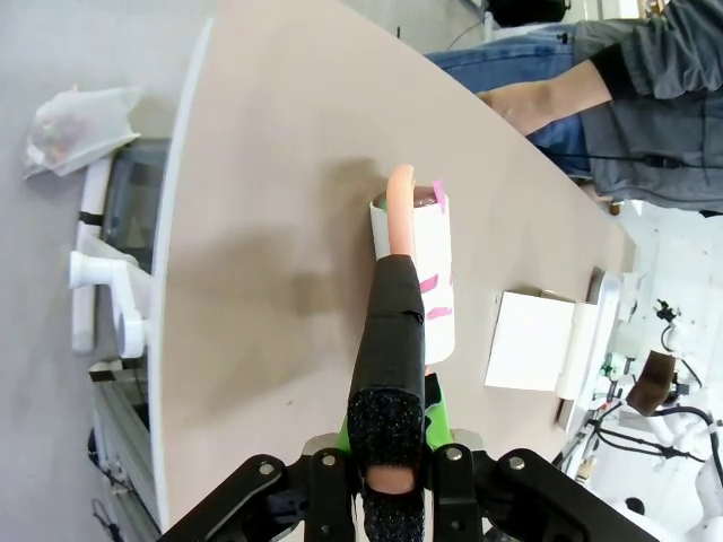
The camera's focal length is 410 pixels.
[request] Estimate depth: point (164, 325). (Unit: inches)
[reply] approximately 6.3 in
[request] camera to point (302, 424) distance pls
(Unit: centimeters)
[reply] approximately 23.3 cm
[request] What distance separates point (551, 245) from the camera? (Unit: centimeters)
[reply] approximately 50.2 cm
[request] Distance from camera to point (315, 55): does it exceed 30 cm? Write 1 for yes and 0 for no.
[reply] 0
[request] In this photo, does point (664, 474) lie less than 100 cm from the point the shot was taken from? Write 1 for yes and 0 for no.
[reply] 0
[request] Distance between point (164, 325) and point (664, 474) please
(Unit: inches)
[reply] approximately 179.7 in
